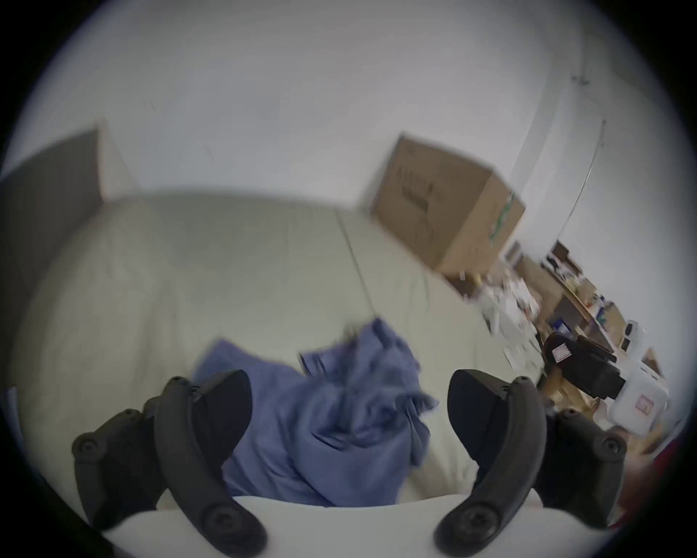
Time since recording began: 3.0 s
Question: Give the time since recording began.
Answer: 3.0 s

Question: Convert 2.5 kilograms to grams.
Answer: 2500 grams

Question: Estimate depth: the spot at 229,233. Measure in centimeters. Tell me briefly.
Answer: 55.8 centimeters or so.

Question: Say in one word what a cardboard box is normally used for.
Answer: Storage

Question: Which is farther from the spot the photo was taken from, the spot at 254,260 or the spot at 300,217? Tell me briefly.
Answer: The spot at 300,217 is the more distant one.

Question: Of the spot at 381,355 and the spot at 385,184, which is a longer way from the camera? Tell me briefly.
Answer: My answer is the spot at 385,184.

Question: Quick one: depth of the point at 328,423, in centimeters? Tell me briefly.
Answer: The depth is 26.3 centimeters.

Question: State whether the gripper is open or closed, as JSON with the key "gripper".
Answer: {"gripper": "open"}

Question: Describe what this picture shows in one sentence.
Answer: A gripper's two dark jaws are held over a crumpled blue garment on a pale, cloth-like surface, with a cardboard box and a cluttered area behind it.

